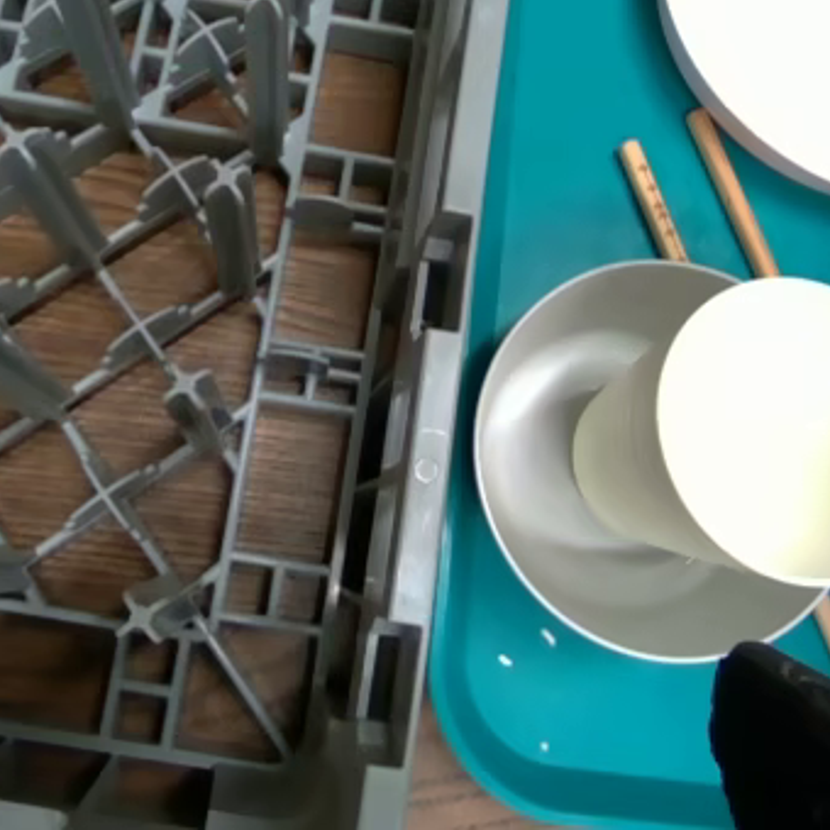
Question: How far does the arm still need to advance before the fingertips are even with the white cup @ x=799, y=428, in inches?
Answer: 4.2 in

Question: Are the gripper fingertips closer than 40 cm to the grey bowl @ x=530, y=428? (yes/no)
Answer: Yes

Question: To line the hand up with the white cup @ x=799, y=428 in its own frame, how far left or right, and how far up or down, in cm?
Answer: Right by 11.9 cm; down by 2.5 cm

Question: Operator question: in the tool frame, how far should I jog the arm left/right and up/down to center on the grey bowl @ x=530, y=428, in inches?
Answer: Right by 2.7 in; down by 2.4 in

